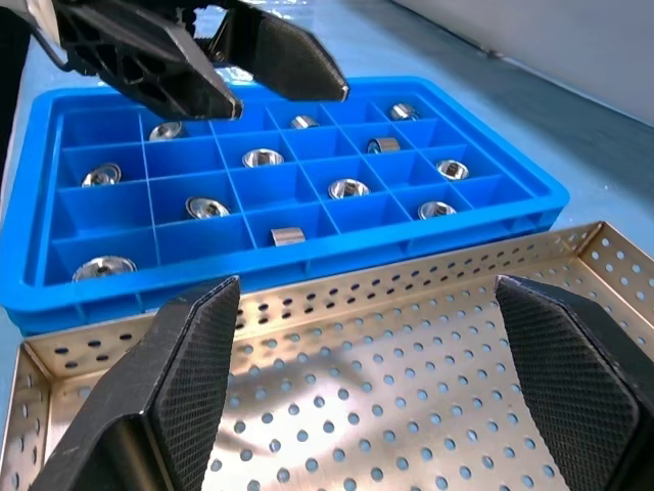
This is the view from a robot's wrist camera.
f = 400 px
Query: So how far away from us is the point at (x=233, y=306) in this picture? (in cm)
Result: 9.5 centimetres
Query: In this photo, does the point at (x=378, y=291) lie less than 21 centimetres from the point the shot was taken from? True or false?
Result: false
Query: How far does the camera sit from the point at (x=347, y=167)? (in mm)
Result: 338 millimetres
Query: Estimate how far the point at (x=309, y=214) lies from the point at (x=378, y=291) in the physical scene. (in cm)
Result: 7.3 centimetres
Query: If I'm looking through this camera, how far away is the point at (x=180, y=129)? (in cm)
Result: 34.4 centimetres
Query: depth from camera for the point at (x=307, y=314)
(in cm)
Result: 25.6 centimetres
